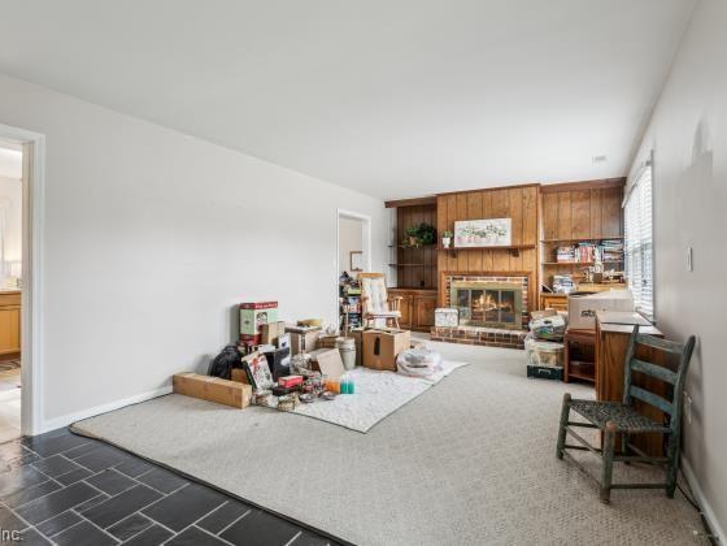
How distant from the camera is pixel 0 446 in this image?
2.54 meters

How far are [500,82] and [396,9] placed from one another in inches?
44.5

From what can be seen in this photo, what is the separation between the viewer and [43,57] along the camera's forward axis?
2388 mm

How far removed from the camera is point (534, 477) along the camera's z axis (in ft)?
7.11

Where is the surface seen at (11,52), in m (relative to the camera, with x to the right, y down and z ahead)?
(-2.17, -1.35, 2.32)

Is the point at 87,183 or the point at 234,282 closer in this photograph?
the point at 87,183

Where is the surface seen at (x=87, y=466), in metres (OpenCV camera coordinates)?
(-1.68, 1.17, 2.31)

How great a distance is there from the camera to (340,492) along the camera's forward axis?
203cm

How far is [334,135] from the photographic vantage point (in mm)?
3857

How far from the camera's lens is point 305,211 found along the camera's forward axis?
17.7 feet

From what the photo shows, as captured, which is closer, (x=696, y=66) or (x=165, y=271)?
(x=696, y=66)

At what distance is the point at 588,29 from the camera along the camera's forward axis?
7.15 ft

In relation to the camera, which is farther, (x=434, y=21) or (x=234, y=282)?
(x=234, y=282)

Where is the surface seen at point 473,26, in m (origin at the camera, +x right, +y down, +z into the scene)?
(0.60, -1.35, 2.14)

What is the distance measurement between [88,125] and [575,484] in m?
4.15

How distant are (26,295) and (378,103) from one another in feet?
9.77

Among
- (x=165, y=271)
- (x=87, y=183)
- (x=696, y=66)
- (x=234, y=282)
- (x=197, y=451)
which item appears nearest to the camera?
(x=696, y=66)

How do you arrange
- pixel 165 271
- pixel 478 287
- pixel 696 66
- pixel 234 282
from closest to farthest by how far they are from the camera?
pixel 696 66
pixel 165 271
pixel 234 282
pixel 478 287

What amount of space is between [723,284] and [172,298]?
388cm

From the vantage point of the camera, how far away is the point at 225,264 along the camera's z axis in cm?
418

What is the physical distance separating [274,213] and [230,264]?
0.96 metres

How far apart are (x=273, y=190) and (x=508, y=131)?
9.07ft

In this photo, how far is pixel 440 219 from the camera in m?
6.76
